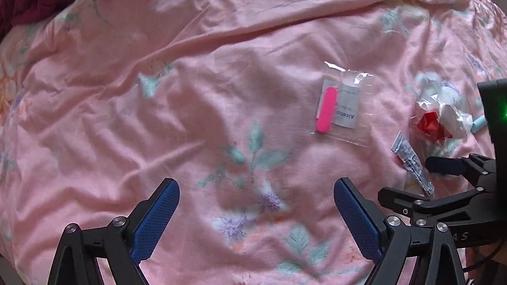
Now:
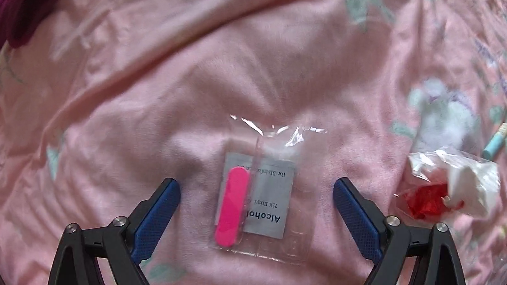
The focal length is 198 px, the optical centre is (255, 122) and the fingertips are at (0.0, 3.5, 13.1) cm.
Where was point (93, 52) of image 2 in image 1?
[208, 13]
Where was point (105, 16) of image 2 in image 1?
out of view
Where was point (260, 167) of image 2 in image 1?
[342, 88]
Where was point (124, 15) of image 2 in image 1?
out of view
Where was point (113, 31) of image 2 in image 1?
[228, 3]
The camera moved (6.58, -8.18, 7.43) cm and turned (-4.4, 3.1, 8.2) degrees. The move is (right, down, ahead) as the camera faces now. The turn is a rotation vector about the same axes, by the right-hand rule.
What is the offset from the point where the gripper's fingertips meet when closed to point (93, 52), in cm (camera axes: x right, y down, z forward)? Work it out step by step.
Match in image 1: (208, 13)
Lens distortion: too large to triangulate
Depth by eye ≈ 13.8 cm
Right of the camera ≈ -16.1 cm
Down from the camera ≈ -6.9 cm
Offset = (right, down, depth) − fingertips = (-16.1, -6.9, 13.8) − (0.0, 3.5, 13.1) = (-16.1, -10.4, 0.7) cm
Would the fingertips close on that exact spot? no
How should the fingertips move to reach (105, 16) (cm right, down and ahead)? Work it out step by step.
Match in image 1: out of view, so can't triangulate
Depth by eye ≈ 14.8 cm
Right of the camera ≈ -16.5 cm
Down from the camera ≈ -11.7 cm
Offset = (right, down, depth) − fingertips = (-16.5, -11.7, 14.8) − (0.0, 3.5, 13.1) = (-16.5, -15.2, 1.7) cm
Would the fingertips close on that exact spot? no
